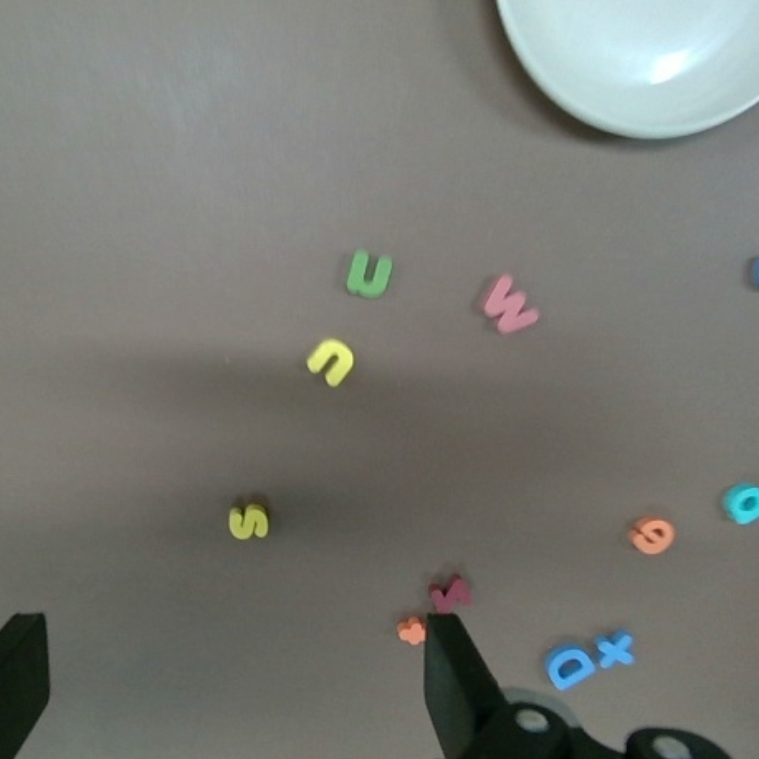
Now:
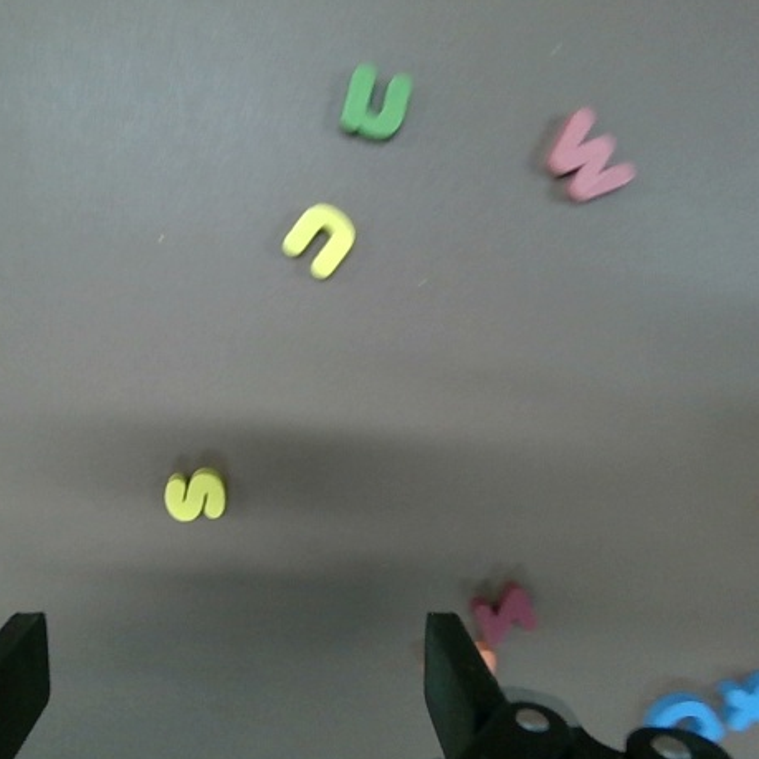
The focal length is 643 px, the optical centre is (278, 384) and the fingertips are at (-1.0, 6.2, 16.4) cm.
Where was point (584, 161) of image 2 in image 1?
[506, 308]
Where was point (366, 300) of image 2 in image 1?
[361, 398]
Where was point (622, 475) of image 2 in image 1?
[530, 505]
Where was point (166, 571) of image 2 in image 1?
[229, 571]
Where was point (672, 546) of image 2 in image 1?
[563, 550]
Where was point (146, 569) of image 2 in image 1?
[215, 570]
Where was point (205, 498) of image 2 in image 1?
[255, 524]
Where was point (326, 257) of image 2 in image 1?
[336, 372]
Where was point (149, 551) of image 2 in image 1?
[216, 561]
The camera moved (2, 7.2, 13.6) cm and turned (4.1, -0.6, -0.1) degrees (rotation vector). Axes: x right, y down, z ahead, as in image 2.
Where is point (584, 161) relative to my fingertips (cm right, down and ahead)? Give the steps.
In image 1: (506, 308)
Lens distortion: small
Without the rotation = (506, 308) rotated by (-4.1, 0.6, 0.1) degrees = (512, 355)
Disparity in y = 355 - 161 = 194 px
Pixels from centre = 355 - 384 = -29 px
Depth = (focal length * move down - pixels from centre * move ahead) / disparity = (643 * 7.2 - (-29) * 13.6) / 194 = (4629.6 - (-394.4)) / 194 = 5024 / 194 = 25.9 cm
Right of the camera ~ 12.5 cm
Down from the camera ~ -9.1 cm
From the fingertips = (right, down, depth) - fingertips = (12.5, -9.1, 25.9) - (-1.0, 6.2, 16.4) = (13.5, -15.3, 9.5) cm
Between the fingers? no
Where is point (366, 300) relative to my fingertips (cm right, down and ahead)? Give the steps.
In image 1: (361, 398)
Lens distortion: small
Without the rotation = (361, 398) rotated by (-4.1, 0.6, 0.1) degrees = (368, 444)
Disparity in y = 444 - 300 = 144 px
Pixels from centre = 444 - 384 = 60 px
Depth = (focal length * move down - pixels from centre * move ahead) / disparity = (643 * 7.2 - 60 * 13.6) / 144 = (4629.6 - 816) / 144 = 3813.6 / 144 = 26.5 cm
Right of the camera = (x - centre x) * depth / focal length = (366 - 278) * 26.5 / 643 = 3.6 cm
Down from the camera = (y - centre y) * depth / focal length = (300 - 384) * 26.5 / 643 = -3.5 cm
From the fingertips = (right, down, depth) - fingertips = (3.6, -3.5, 26.5) - (-1.0, 6.2, 16.4) = (4.6, -9.7, 10.1) cm
Between the fingers? no
